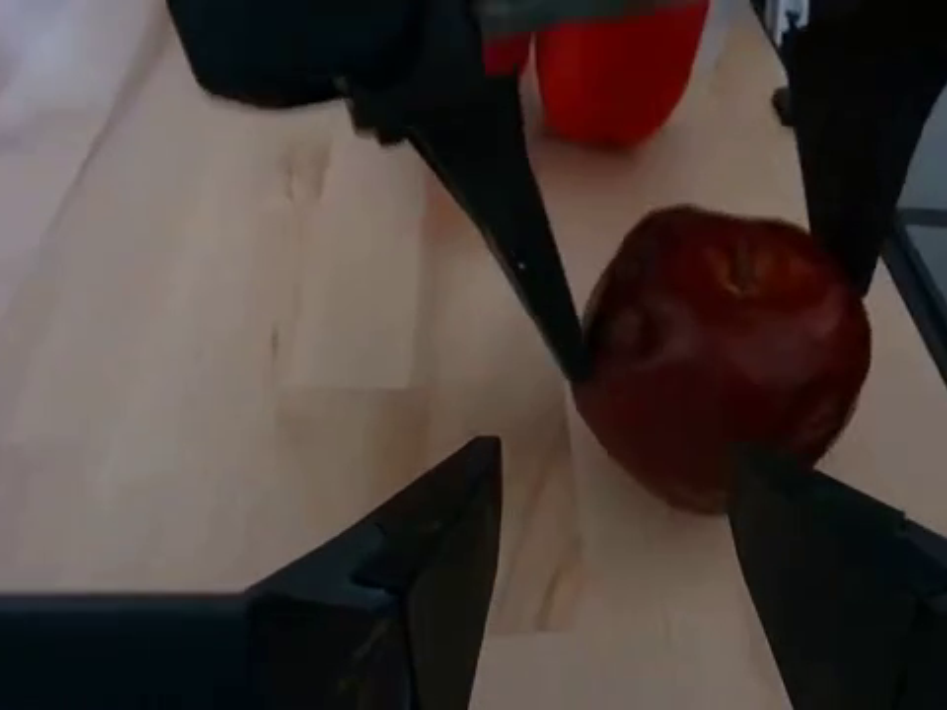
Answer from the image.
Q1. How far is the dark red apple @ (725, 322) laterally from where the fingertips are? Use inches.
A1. right: 1.0 in

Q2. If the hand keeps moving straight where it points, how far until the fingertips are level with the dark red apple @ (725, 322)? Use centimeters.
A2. 3.6 cm

